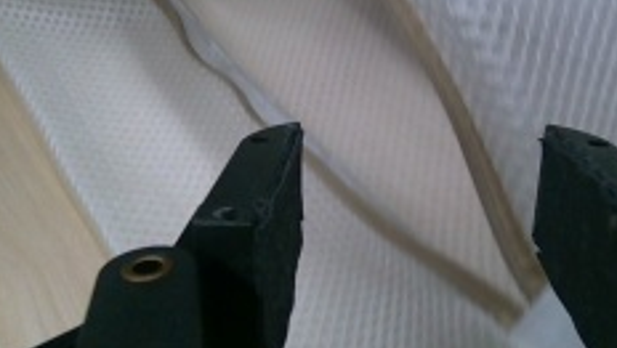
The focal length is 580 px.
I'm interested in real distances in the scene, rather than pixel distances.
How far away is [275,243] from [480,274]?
0.114m

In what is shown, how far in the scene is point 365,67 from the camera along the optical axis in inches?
8.89

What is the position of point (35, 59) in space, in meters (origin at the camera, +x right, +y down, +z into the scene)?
(-0.116, -0.049, 0.254)

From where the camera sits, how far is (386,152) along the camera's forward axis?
207 mm

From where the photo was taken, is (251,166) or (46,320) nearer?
(251,166)

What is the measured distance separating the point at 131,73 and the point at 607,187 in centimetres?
20.8

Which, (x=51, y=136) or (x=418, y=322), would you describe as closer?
(x=418, y=322)

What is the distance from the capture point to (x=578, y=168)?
0.081 meters

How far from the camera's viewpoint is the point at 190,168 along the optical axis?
0.216m

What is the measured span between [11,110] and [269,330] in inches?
8.11

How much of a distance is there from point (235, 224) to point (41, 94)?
20.3cm

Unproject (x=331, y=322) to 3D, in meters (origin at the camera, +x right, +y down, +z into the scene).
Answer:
(0.007, 0.044, 0.177)

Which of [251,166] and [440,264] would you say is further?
[440,264]

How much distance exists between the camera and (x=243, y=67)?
0.777 feet

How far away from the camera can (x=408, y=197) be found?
196 mm

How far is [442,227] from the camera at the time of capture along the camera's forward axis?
18.9 centimetres

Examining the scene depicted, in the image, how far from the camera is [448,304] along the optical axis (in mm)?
173

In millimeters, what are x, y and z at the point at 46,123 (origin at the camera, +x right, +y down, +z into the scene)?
(-102, -20, 236)

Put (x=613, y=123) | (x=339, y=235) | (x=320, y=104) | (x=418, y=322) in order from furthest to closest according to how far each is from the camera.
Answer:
(x=320, y=104) > (x=339, y=235) > (x=418, y=322) > (x=613, y=123)

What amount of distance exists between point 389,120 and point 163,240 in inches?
3.54

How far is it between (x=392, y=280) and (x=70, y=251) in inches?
4.32

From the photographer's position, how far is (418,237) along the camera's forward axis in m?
0.189

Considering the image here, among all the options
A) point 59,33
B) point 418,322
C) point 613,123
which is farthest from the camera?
point 59,33
